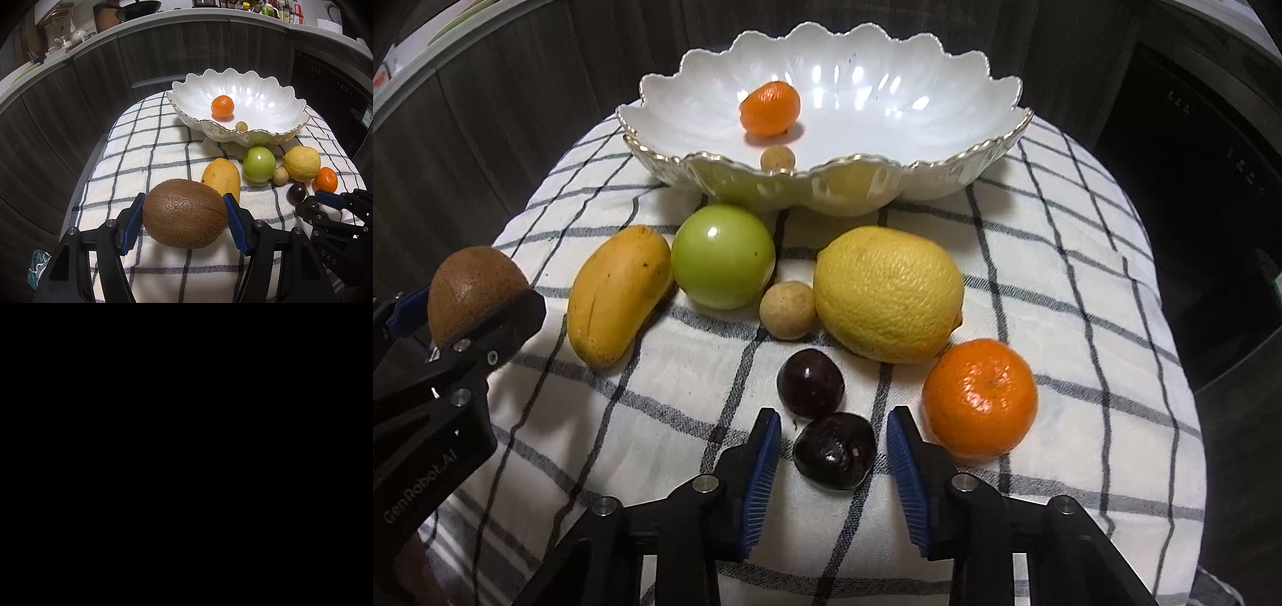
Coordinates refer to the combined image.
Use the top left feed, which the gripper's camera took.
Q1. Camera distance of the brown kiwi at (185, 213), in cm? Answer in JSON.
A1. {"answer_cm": 8.3}

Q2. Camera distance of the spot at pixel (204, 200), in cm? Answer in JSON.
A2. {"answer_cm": 9.0}

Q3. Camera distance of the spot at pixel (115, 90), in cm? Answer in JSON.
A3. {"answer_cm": 76.6}

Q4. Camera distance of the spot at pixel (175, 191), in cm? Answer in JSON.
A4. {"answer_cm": 9.3}

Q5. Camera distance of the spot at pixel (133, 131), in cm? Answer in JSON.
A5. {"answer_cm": 29.8}

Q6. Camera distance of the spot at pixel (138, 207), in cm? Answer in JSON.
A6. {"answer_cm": 9.3}

